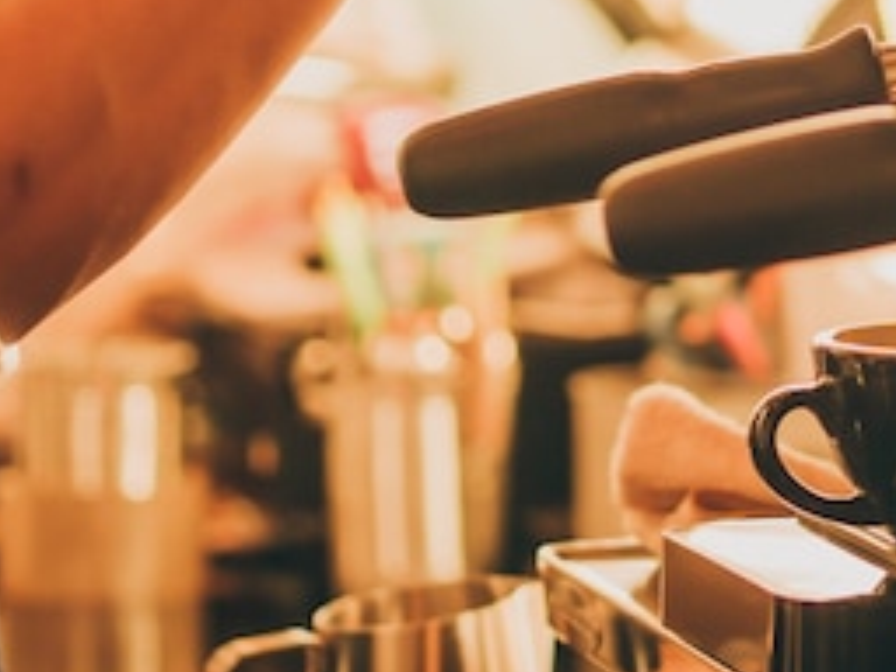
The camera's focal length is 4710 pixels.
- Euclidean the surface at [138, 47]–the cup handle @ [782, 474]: 6.1 inches.
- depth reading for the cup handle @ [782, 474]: 37.5 inches.
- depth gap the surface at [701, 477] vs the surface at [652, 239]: 10.9 inches.
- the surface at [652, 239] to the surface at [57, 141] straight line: 7.8 inches.
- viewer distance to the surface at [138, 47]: 36.1 inches.
